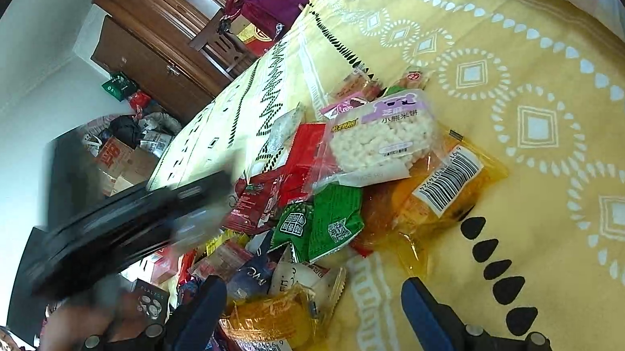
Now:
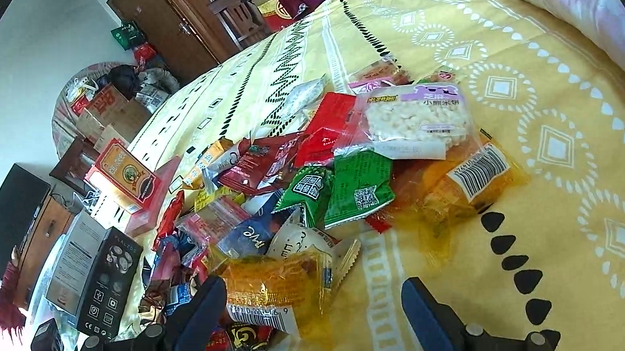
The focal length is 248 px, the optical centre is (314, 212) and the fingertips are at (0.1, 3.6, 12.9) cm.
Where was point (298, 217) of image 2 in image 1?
[289, 254]
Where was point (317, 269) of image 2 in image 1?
[303, 304]
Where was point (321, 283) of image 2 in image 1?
[309, 315]
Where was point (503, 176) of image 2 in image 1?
[477, 179]
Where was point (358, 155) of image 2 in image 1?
[331, 187]
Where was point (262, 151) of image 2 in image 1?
[258, 188]
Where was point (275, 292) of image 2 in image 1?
[271, 327]
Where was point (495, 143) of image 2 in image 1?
[467, 143]
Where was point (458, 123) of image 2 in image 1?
[418, 136]
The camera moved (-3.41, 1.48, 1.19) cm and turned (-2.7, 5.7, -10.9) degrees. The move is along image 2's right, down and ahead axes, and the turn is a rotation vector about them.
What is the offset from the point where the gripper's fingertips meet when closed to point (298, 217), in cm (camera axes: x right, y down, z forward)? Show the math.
Same point in image 1: (289, 254)
Lens distortion: small
Without the rotation = (289, 254) rotated by (2.7, -5.7, 10.9) degrees = (258, 235)
Parallax in x = 258 − 298 = -40 px
Pixels from centre = 258 − 314 = -56 px
Depth = (focal length × move right − pixels from centre × move ahead) ÷ parallax = (248 × (-3.41) − (-56) × 1.19) ÷ (-40) = (-845.68 − (-66.64)) ÷ (-40) = -779.04 ÷ (-40) = 19.5 cm
Right of the camera = (x − centre x) × depth ÷ focal length = (298 − 314) × 19.5 ÷ 248 = -1.3 cm
Down from the camera = (y − centre y) × depth ÷ focal length = (217 − 212) × 19.5 ÷ 248 = 0.4 cm
Offset = (right, down, depth) − fingertips = (-1.3, 0.4, 19.5) − (0.1, 3.6, 12.9) = (-1.4, -3.2, 6.6) cm
Is that point where the fingertips would close? no
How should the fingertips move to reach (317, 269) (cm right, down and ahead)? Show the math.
Same point in image 1: (303, 304)
Lens distortion: small
Without the rotation = (303, 304) rotated by (2.7, -5.7, 10.9) degrees = (262, 286)
Parallax in x = 262 − 317 = -55 px
Pixels from centre = 262 − 314 = -52 px
Depth = (focal length × move right − pixels from centre × move ahead) ÷ parallax = (248 × (-3.41) − (-52) × 1.19) ÷ (-55) = (-845.68 − (-61.88)) ÷ (-55) = -783.8 ÷ (-55) = 14.3 cm
Right of the camera = (x − centre x) × depth ÷ focal length = (317 − 314) × 14.3 ÷ 248 = 0.2 cm
Down from the camera = (y − centre y) × depth ÷ focal length = (269 − 212) × 14.3 ÷ 248 = 3.3 cm
Offset = (right, down, depth) − fingertips = (0.2, 3.3, 14.3) − (0.1, 3.6, 12.9) = (0.1, -0.3, 1.4) cm
Is that point where the fingertips would close? maybe
